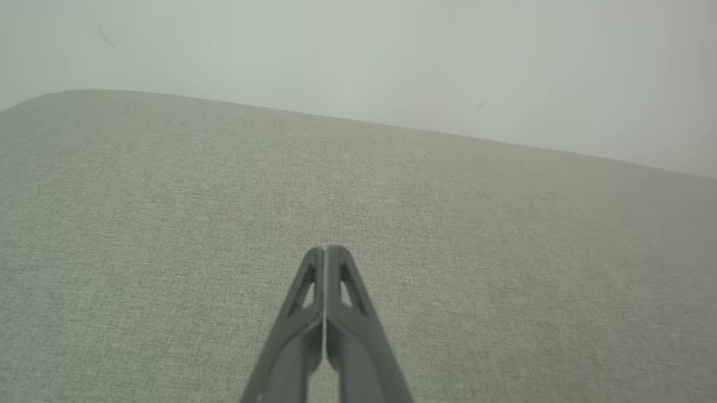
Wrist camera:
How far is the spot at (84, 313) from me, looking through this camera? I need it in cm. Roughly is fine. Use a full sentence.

The depth of the spot at (84, 313) is 17 centimetres.

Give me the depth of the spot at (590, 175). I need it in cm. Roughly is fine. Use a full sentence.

The range from the camera to the spot at (590, 175) is 43 centimetres.

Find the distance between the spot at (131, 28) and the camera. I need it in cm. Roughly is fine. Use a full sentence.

The z-distance from the camera to the spot at (131, 28) is 54 centimetres.

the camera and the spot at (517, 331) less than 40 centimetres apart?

yes

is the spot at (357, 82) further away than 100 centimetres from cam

no

